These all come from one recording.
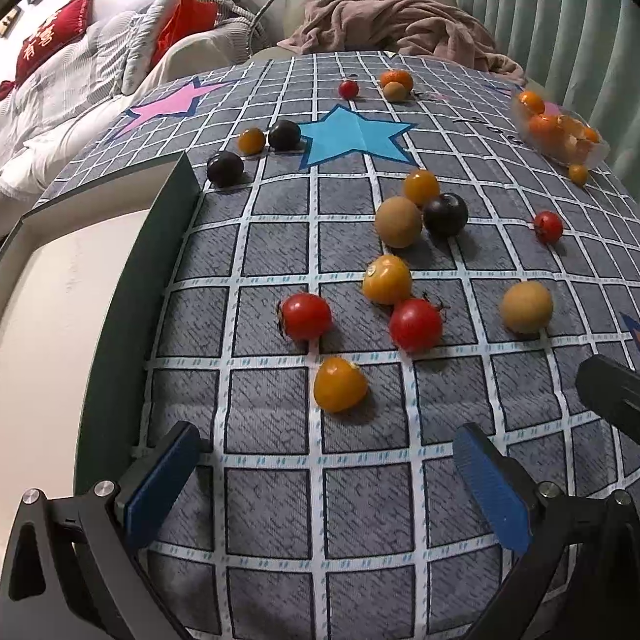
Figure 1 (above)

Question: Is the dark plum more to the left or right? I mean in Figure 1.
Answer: right

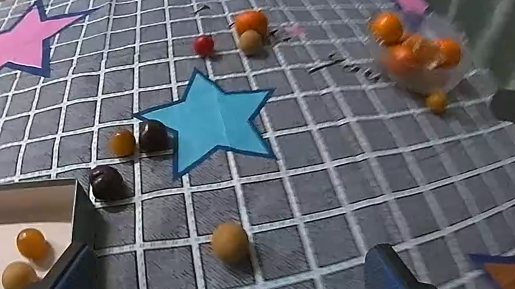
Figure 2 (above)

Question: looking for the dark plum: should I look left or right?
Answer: left

